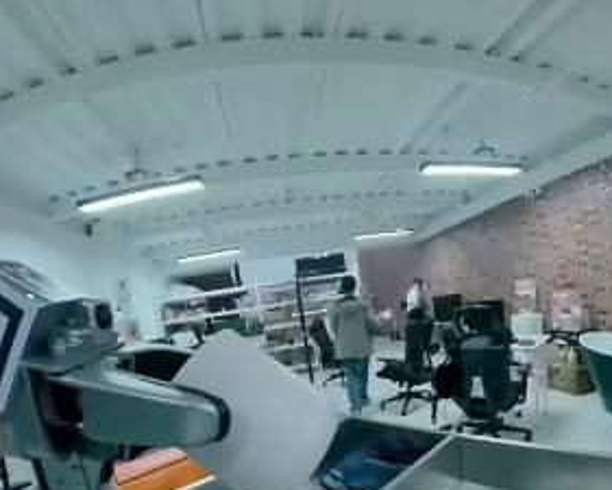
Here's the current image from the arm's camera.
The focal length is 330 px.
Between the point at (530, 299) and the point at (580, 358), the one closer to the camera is the point at (580, 358).
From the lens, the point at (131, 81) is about 1.8 meters away.
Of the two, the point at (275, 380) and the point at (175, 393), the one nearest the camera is the point at (175, 393).
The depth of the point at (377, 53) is 2.0 meters.
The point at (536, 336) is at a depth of 2.3 meters.
